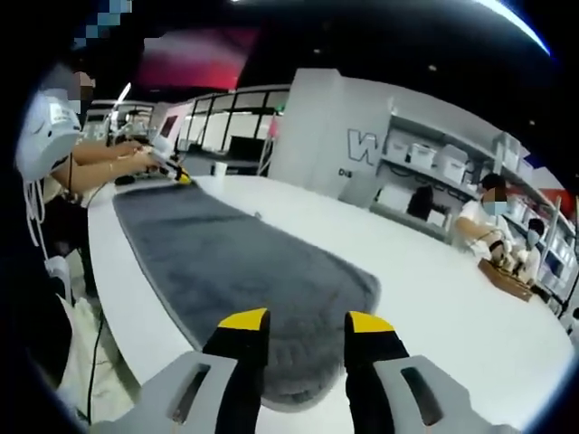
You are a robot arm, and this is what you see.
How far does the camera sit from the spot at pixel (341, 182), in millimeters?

I'd estimate 2812 millimeters.

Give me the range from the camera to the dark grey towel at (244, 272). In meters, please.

The dark grey towel at (244, 272) sits about 0.284 meters away.

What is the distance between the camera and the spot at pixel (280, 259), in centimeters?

Roughly 34.7 centimeters from the viewpoint.

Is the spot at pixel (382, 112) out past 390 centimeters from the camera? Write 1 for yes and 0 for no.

0

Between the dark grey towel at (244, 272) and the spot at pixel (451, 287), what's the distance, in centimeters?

It's about 52.6 centimeters.

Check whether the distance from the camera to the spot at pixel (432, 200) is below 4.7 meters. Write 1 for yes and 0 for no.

1

